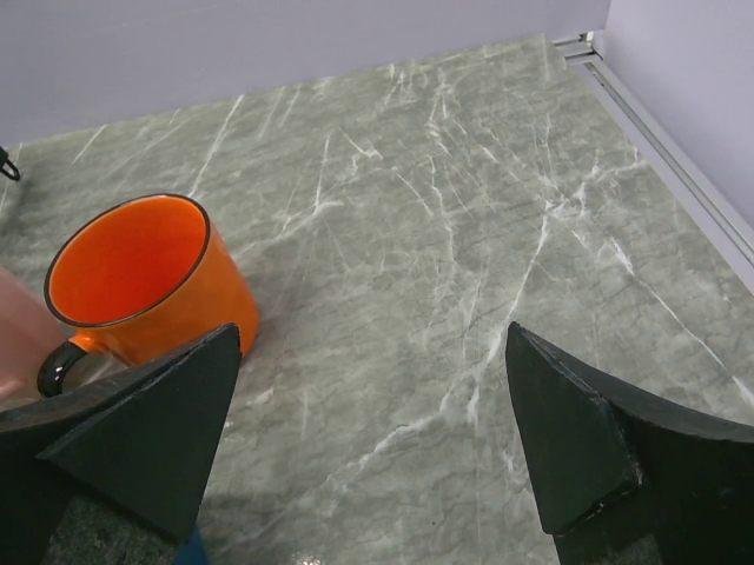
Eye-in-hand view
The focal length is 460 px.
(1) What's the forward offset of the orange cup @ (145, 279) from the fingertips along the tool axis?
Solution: 10.2 cm
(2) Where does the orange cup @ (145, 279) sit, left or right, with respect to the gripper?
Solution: left
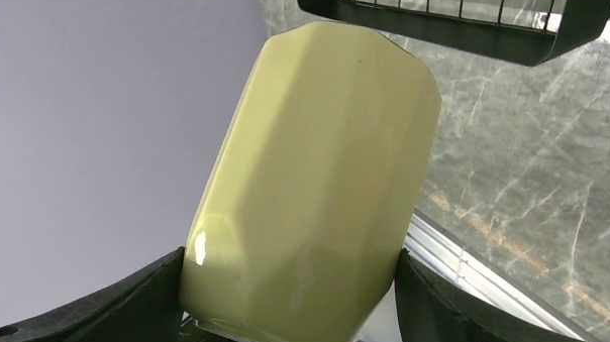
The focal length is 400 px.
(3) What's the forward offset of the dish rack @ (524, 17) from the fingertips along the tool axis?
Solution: 21.5 cm
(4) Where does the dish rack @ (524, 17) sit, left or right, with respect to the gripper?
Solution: right
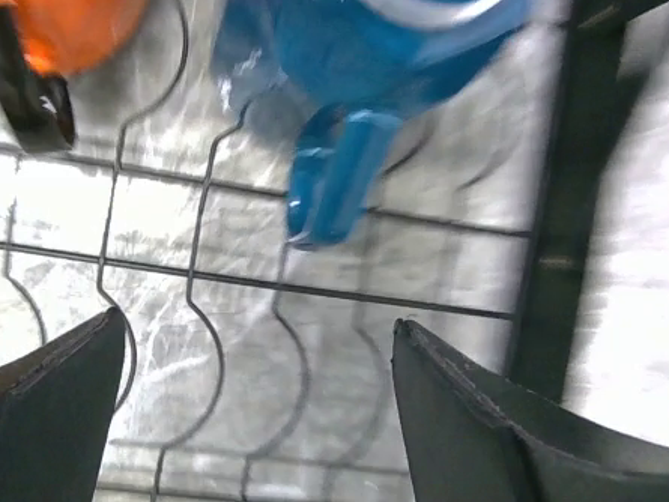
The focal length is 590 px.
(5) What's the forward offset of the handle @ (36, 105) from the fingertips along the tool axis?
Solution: 6.0 cm
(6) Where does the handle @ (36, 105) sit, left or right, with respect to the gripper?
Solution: left
